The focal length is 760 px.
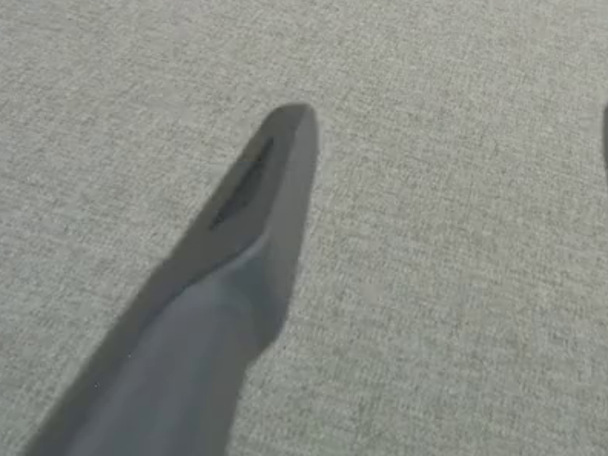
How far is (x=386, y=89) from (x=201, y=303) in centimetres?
17.3

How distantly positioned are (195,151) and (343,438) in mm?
93

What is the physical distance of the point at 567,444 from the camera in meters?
0.174

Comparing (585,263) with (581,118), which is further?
(581,118)

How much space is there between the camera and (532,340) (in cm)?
18.9

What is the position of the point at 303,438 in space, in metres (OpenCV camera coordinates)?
(0.001, 0.044, 0.173)

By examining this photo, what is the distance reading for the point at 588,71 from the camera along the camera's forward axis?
0.261 m

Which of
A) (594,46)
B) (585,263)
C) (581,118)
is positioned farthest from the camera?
(594,46)

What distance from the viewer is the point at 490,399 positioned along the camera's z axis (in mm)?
180

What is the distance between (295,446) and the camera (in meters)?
0.173

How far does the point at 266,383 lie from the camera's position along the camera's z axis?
0.181m

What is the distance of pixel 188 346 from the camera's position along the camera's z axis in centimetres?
8.0

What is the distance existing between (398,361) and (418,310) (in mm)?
15

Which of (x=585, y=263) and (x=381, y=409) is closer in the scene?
(x=381, y=409)

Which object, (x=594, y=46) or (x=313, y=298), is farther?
(x=594, y=46)

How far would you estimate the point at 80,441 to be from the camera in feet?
0.228

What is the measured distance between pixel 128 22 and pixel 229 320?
200 mm

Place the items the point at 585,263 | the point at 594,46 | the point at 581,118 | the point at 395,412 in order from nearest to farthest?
the point at 395,412 < the point at 585,263 < the point at 581,118 < the point at 594,46

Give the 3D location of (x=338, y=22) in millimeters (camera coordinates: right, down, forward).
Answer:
(12, -74, 267)

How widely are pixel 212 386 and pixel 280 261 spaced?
0.74 inches

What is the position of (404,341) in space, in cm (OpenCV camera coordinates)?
(2.4, 2.7, 18.7)

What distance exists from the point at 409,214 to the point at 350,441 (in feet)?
0.212

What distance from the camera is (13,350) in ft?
0.611
